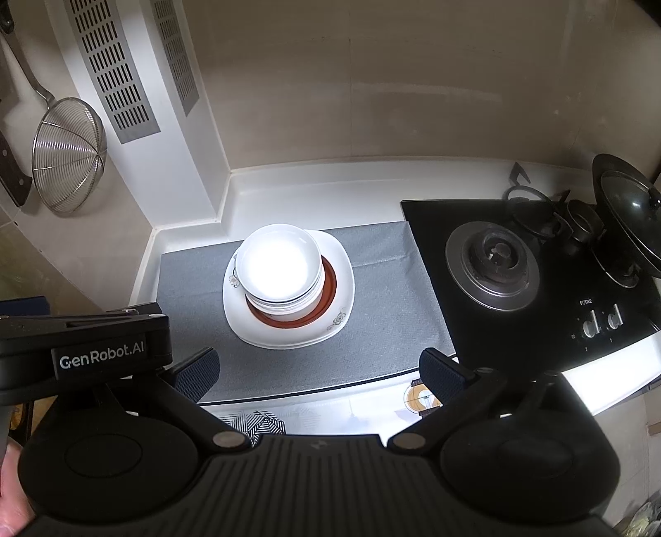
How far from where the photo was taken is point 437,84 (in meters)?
0.479

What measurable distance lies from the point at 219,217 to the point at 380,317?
1.161 ft

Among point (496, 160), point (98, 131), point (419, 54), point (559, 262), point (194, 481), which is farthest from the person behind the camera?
point (496, 160)

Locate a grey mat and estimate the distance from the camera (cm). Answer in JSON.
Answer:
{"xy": [393, 289], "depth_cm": 51.6}

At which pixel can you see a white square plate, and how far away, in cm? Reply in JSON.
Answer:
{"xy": [339, 298], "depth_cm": 48.1}

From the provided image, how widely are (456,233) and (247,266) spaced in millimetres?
408

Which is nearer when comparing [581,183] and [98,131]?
[98,131]

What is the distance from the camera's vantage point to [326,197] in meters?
0.647

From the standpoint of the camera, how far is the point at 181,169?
45.9 cm

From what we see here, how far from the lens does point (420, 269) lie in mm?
522

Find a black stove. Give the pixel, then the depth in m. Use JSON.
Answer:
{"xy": [517, 289], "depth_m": 0.493}

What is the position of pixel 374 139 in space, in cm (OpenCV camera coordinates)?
(10.6, -29.4, 59.6)

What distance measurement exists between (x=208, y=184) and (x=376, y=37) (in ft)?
1.320

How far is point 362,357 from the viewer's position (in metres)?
0.458

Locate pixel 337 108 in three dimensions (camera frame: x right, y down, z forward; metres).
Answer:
(0.026, -0.330, 0.532)

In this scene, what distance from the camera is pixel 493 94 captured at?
19.09 inches

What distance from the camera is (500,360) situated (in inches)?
17.22

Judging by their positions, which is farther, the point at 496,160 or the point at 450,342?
the point at 496,160

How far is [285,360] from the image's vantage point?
1.511 feet

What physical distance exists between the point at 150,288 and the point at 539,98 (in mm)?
912
